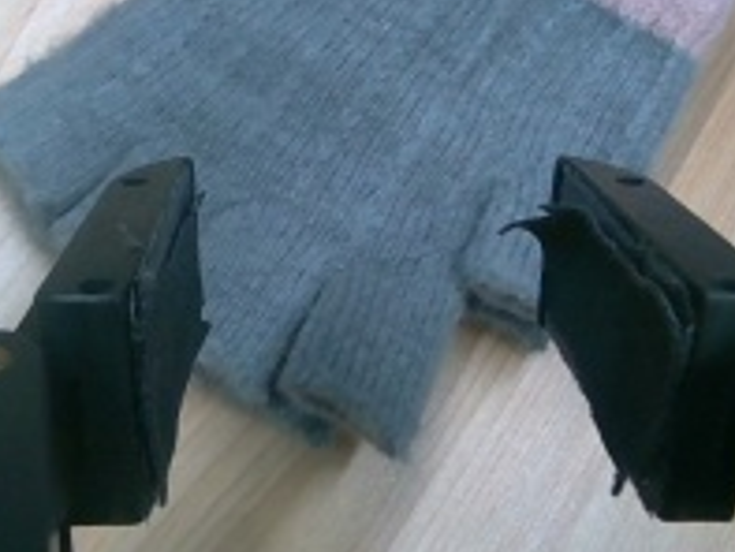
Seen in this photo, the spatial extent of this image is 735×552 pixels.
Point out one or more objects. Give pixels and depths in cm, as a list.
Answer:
- glove [371, 87]: 16.1 cm

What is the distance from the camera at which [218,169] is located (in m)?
0.15

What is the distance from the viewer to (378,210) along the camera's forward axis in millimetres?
155

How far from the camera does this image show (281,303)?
146mm

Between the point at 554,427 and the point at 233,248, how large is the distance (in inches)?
2.77

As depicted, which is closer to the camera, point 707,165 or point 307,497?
point 307,497

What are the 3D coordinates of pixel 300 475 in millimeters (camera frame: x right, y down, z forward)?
(-12, 36, 146)

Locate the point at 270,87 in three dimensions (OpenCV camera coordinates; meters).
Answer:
(-0.019, -0.037, 0.156)

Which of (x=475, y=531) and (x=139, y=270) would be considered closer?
(x=139, y=270)

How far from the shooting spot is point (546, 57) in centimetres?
16.8

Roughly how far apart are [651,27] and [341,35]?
63 mm

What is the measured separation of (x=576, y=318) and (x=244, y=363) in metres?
0.06

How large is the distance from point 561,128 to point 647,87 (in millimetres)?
19

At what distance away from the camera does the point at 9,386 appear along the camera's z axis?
69 mm

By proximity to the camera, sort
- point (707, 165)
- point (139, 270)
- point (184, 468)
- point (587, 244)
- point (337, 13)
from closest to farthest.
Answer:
point (139, 270) < point (587, 244) < point (184, 468) < point (337, 13) < point (707, 165)

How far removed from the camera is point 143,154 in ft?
0.49

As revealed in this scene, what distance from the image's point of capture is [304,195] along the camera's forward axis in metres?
0.15

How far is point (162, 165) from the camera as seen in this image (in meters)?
0.10
